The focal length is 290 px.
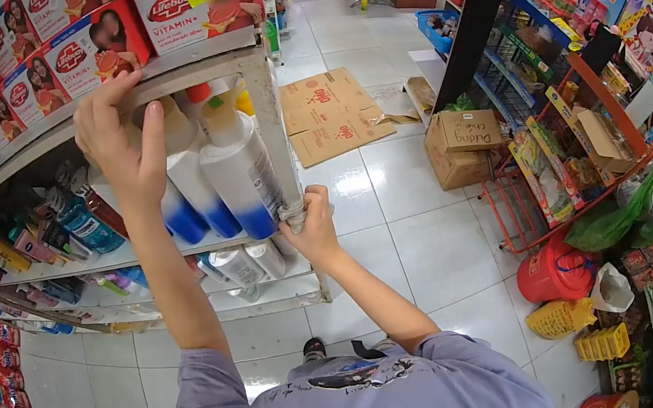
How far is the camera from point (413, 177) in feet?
5.078

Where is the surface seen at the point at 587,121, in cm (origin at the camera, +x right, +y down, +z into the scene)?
(81.8, -24.6, 59.6)

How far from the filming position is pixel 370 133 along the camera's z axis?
1671 millimetres

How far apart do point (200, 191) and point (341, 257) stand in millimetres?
206

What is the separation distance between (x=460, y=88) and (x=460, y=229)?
2.510 ft

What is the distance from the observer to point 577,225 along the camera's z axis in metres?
0.843

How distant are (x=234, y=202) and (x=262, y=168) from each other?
0.194 ft

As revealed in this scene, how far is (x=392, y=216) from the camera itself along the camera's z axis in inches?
56.68

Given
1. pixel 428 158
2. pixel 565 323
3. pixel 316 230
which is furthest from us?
pixel 428 158

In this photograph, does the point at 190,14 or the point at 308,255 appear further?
the point at 308,255

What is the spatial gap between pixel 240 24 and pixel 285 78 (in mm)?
1959

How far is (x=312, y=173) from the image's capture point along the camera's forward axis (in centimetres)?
155.7

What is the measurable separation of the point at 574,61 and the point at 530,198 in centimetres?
93.1

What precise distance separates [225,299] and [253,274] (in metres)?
0.325

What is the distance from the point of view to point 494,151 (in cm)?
128.3

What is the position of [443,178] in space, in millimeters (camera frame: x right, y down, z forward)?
(621, -130, 1435)

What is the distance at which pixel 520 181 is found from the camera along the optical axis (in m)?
1.398

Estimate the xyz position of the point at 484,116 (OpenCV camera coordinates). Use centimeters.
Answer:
(79.4, -44.0, 125.0)

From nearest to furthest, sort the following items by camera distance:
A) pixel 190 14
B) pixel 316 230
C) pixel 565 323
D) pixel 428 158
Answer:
pixel 190 14
pixel 316 230
pixel 565 323
pixel 428 158

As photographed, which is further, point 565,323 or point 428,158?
point 428,158

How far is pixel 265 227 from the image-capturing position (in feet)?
1.337

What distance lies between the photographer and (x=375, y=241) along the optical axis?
4.392ft
